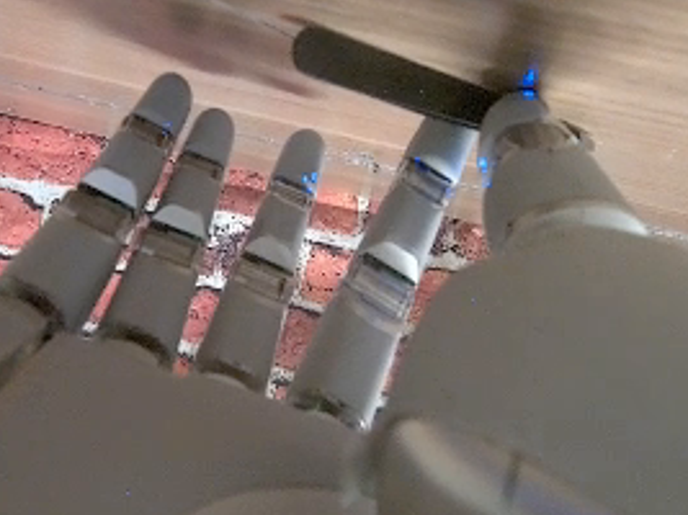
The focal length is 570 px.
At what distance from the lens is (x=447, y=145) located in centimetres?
14.1

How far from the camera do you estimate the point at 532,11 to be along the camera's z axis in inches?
3.98

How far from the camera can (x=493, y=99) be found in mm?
144

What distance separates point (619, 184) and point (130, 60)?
0.193 m

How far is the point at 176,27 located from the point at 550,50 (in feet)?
0.298

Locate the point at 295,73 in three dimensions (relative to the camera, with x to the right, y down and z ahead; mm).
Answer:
(-16, -51, 170)

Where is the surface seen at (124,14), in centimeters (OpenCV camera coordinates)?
(-5.8, -6.0, 14.3)

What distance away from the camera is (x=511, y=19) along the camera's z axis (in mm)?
106

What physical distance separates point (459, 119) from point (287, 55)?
48 millimetres

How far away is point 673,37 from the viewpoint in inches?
4.02

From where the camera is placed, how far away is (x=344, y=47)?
130mm

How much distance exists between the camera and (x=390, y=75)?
13.6cm

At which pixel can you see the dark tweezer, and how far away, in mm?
(390, 75), 136 mm

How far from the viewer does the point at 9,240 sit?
588 mm
